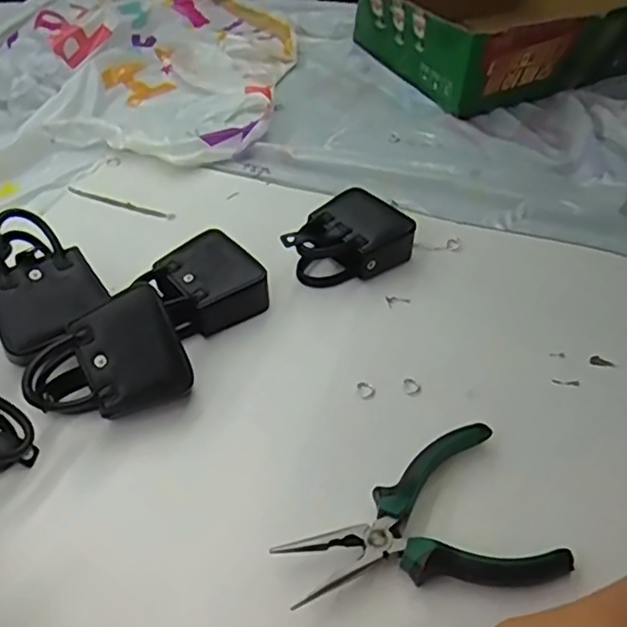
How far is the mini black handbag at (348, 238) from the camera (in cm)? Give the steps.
Edge pixels: (296, 276), (414, 221)
Physical size across the view ≈ 10.7 cm
Apparent size = √((414 - 296)² + (276 - 221)²) = 130 px
Focal length ≈ 640 px
Distance from the camera = focal length · physical size / apparent size = 640 · 10.7 / 130 = 52.7 cm
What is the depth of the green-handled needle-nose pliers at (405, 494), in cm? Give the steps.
Edge pixels: (280, 554), (484, 423)
Physical size across the view ≈ 13.7 cm
Apparent size = √((484 - 280)² + (554 - 423)²) = 242 px
Distance from the camera = focal length · physical size / apparent size = 640 · 13.7 / 242 = 36.2 cm
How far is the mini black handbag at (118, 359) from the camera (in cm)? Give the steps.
Edge pixels: (25, 399), (173, 325)
Physical size across the view ≈ 10.8 cm
Apparent size = √((173 - 25)² + (399 - 325)²) = 165 px
Distance from the camera = focal length · physical size / apparent size = 640 · 10.8 / 165 = 41.9 cm
